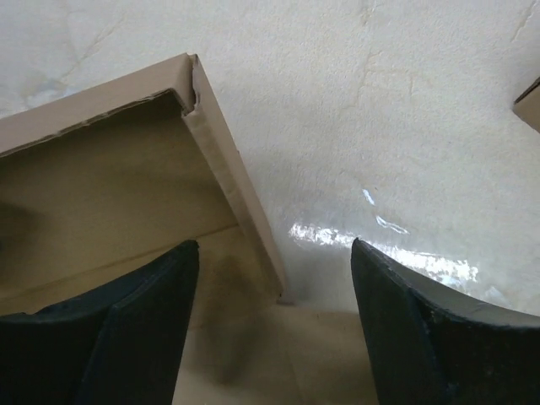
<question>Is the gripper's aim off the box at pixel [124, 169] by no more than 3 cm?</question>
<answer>Nope</answer>
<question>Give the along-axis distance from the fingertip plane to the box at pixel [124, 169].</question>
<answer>Roughly 1.9 cm ahead of the tips.</answer>
